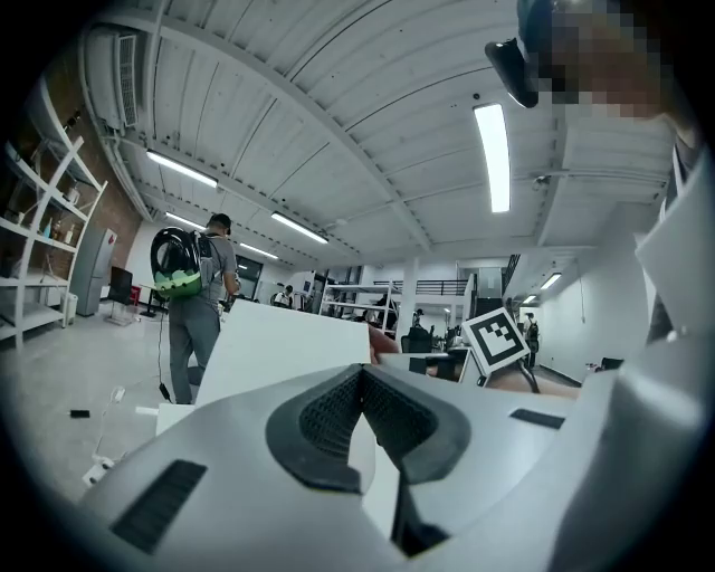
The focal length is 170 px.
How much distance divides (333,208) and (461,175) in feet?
6.756

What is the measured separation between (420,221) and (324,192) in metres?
1.670

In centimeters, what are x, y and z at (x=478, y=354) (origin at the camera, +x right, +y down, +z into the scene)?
(13.2, 7.9, 15.4)

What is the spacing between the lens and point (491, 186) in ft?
3.937

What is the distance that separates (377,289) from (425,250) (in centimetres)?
132.2

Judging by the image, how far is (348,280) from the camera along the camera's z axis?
223.08 inches

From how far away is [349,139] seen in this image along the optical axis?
1.437 metres

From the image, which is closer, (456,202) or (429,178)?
(429,178)

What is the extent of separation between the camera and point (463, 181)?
1.694 metres

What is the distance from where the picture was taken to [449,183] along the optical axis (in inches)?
70.66

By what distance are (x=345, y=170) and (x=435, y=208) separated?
1.417m

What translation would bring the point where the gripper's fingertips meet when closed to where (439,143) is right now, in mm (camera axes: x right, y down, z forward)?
(814, -1474, 1213)

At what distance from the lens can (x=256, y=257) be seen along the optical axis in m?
4.730

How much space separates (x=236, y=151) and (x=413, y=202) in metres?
2.671

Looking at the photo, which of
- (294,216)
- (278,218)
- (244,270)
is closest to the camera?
(278,218)

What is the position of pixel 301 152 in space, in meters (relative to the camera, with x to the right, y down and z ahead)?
(-0.716, -1.630, 1.731)

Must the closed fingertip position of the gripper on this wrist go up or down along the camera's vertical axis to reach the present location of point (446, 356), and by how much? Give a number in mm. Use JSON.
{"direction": "down", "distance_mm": 33}

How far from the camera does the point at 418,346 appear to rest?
231.9cm

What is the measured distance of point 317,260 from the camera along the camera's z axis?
5.143 metres

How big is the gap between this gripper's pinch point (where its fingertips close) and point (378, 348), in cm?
12.7

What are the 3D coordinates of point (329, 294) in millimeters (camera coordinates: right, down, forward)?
(-793, 304, 4462)

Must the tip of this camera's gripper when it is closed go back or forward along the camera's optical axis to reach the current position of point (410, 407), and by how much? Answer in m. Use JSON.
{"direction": "back", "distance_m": 0.036}

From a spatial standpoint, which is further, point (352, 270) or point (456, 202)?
point (352, 270)

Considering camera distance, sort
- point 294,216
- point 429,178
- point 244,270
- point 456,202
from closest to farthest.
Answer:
point 429,178 < point 456,202 < point 294,216 < point 244,270

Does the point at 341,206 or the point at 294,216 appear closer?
the point at 341,206

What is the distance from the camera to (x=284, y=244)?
470.9cm

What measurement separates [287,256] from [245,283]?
1565mm
